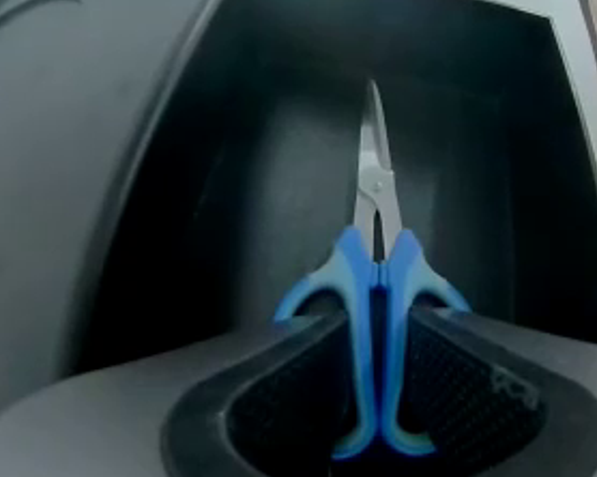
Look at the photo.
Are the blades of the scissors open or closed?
The blades of the scissors are closed.
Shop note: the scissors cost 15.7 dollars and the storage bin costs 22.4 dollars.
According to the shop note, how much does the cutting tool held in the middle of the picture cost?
It costs 15.7 dollars.
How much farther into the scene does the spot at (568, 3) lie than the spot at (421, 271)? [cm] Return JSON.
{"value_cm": 4.0}
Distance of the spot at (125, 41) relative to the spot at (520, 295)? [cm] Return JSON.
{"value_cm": 17.3}
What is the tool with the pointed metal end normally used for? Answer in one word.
Cutting
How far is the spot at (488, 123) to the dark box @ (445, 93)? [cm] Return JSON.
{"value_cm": 2.8}
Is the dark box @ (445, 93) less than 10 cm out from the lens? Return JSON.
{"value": false}
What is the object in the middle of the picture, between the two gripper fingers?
It is a pair of scissors with blue handles.
